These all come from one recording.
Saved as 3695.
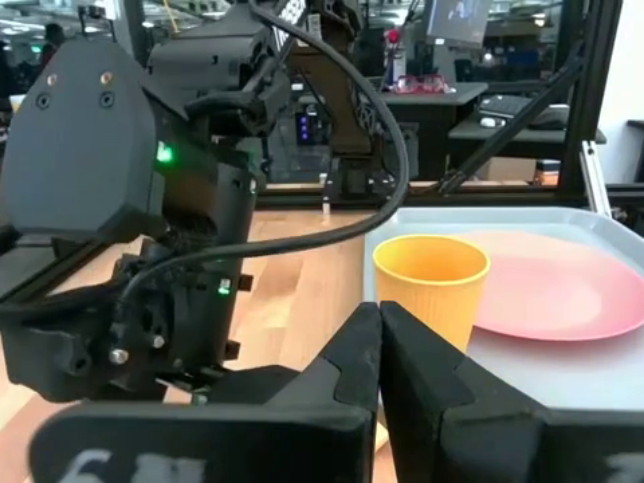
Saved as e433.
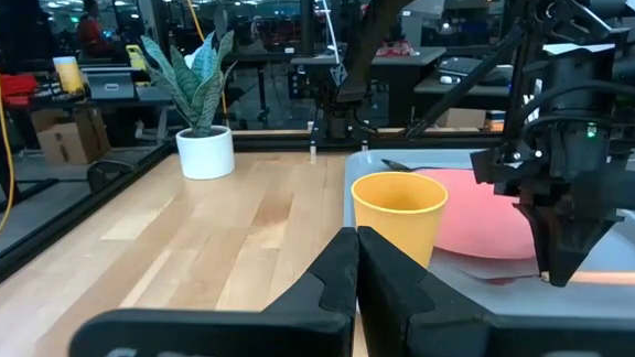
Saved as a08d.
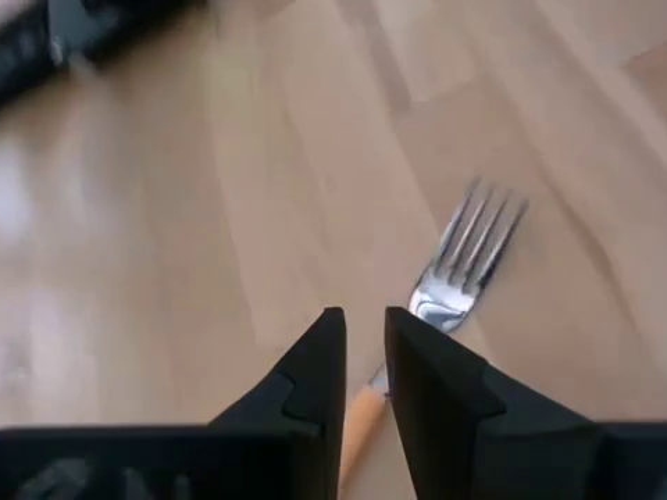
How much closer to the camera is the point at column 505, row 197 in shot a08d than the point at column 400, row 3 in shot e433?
34cm

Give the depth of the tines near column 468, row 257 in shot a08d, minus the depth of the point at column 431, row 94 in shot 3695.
-98cm

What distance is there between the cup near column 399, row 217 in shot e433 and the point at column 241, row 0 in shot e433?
329cm

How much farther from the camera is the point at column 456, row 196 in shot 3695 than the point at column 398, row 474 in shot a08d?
57cm

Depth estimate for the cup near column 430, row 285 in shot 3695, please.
26cm

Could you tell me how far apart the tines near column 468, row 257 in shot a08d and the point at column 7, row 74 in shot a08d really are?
37cm

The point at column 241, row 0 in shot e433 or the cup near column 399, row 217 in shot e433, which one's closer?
the cup near column 399, row 217 in shot e433

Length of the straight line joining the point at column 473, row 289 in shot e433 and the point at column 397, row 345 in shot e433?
31cm

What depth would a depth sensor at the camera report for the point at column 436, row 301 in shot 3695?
27cm

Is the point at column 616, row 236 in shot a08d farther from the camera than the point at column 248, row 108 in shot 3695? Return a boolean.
false

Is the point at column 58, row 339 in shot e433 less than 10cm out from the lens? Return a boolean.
false

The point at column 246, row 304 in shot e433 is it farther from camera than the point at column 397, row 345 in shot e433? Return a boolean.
true

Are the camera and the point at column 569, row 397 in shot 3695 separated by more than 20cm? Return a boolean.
true

